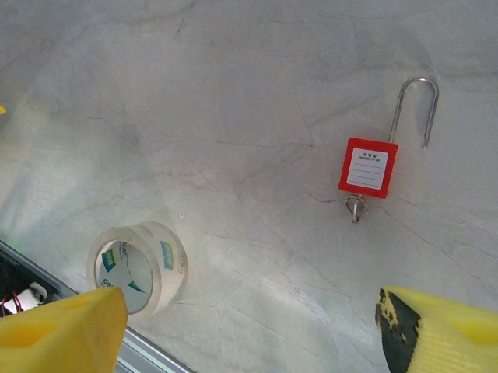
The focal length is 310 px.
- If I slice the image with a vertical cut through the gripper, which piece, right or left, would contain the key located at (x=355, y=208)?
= right
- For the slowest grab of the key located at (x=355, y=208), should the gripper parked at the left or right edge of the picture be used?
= left
